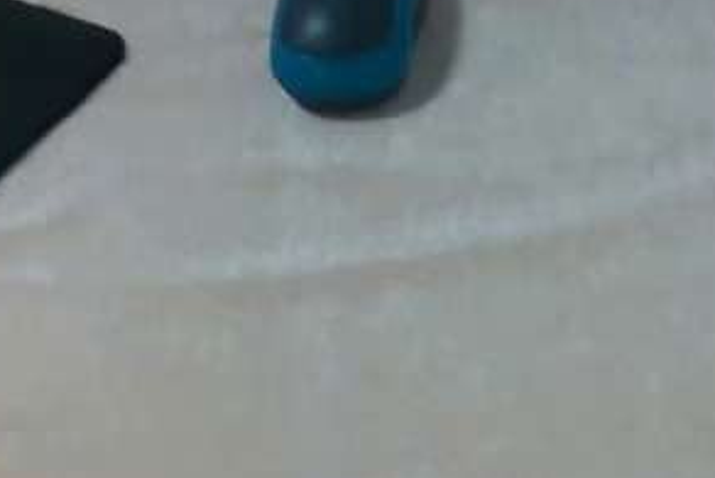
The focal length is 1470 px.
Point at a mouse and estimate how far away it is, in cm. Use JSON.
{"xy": [348, 15], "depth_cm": 54.7}
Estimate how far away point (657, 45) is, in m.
0.578
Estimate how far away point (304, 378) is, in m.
0.477
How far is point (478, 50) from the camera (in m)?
0.586
